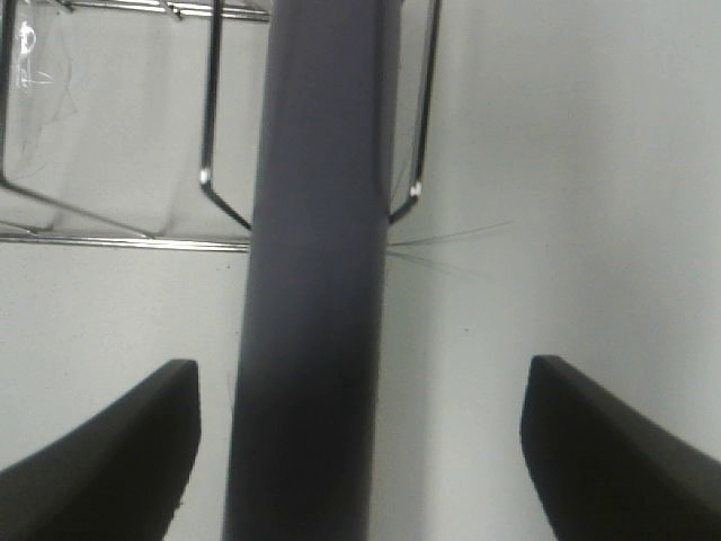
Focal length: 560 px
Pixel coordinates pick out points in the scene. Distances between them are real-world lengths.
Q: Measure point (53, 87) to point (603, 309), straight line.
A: Around 21.0 cm, point to point.
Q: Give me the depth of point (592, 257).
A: I'd estimate 21.0 cm.
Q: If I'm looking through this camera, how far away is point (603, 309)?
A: That's 21.1 cm.
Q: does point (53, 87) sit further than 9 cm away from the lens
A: Yes
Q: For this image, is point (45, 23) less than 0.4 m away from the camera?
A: Yes
